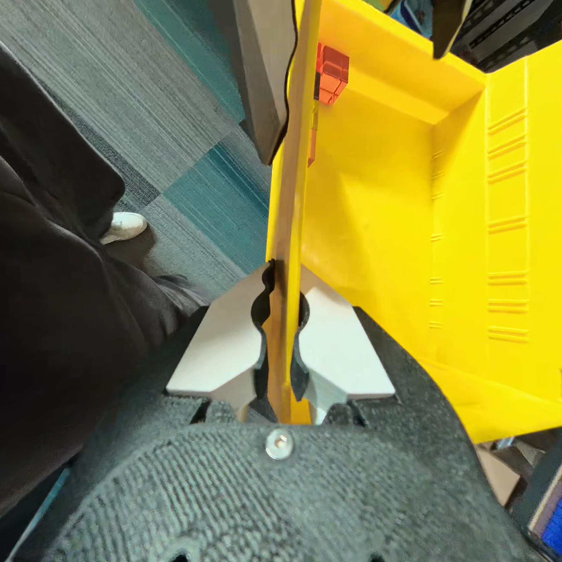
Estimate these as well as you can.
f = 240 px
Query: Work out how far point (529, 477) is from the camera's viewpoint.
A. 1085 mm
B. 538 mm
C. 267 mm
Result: A
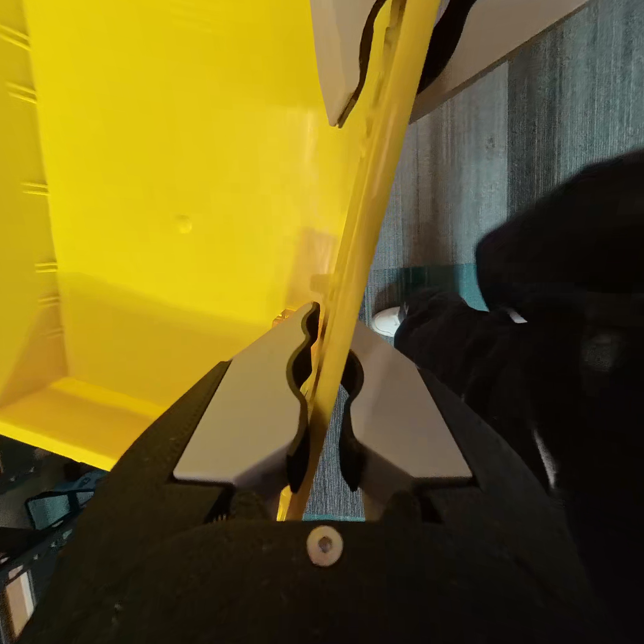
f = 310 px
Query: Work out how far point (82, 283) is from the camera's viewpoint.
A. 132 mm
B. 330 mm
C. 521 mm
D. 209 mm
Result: D
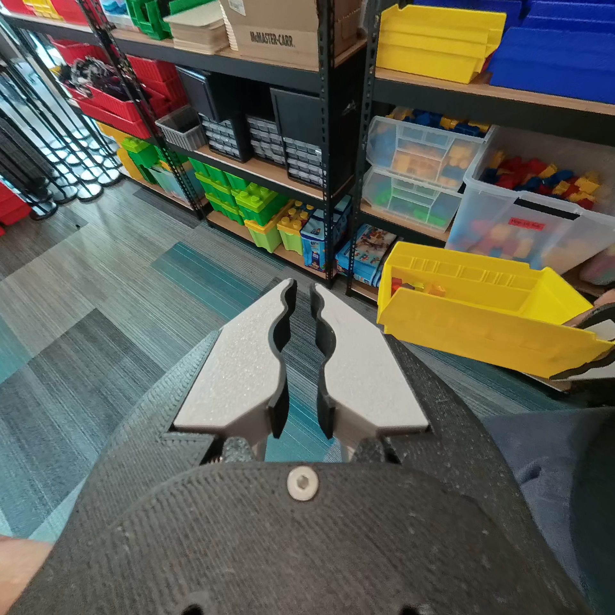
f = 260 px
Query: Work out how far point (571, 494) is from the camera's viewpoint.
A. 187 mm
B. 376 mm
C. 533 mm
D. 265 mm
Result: B
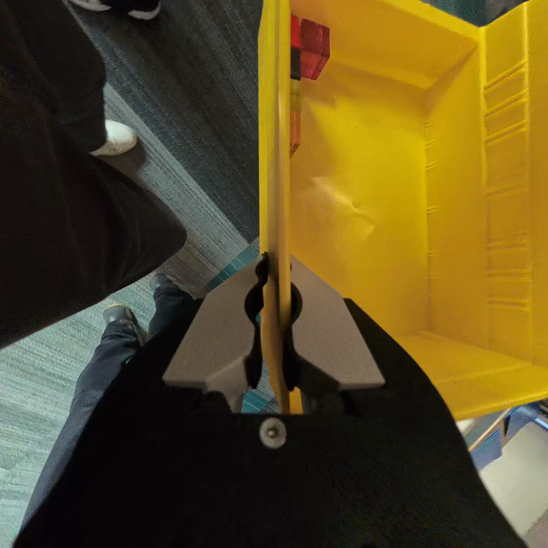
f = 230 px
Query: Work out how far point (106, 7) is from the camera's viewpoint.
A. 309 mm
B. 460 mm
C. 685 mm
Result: C
